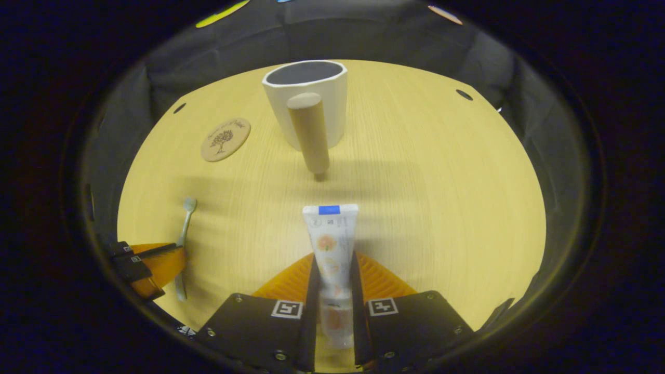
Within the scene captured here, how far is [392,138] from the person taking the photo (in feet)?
0.62

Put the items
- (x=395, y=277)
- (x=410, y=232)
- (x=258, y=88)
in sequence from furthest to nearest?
1. (x=258, y=88)
2. (x=410, y=232)
3. (x=395, y=277)

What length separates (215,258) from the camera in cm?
13.8

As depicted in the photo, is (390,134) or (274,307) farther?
(390,134)

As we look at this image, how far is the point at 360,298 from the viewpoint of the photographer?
3.04 inches

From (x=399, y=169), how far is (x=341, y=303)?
0.16 meters

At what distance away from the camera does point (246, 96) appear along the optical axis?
24.1 cm

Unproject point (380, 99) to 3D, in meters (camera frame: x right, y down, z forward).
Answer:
(0.075, -0.166, 0.221)

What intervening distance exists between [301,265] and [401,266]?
9.2 centimetres

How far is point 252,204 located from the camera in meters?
0.16

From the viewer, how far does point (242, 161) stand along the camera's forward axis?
183 millimetres

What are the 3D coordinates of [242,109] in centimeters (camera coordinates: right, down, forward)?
(-15.8, -16.1, 22.4)

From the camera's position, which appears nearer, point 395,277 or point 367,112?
point 395,277

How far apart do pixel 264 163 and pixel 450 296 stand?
27.8 centimetres

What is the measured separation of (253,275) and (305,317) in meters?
0.10

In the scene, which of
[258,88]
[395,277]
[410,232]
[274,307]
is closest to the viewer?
[274,307]

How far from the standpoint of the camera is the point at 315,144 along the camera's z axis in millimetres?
111

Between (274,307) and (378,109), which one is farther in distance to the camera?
(378,109)

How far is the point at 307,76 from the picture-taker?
141 mm

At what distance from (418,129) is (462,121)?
12.3cm

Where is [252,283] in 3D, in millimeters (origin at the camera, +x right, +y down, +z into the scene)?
(-82, 105, 130)

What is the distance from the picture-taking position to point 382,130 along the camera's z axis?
0.637 feet

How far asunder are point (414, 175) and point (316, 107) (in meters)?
0.14
